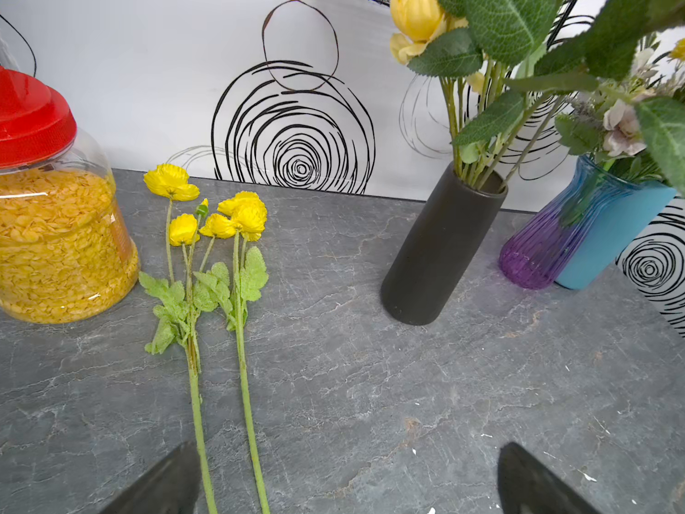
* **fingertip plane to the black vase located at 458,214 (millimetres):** 265
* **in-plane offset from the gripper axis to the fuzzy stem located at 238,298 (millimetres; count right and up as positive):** (-139, -107)
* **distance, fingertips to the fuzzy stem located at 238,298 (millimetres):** 322
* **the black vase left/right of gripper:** right
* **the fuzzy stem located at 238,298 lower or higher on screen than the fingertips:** higher
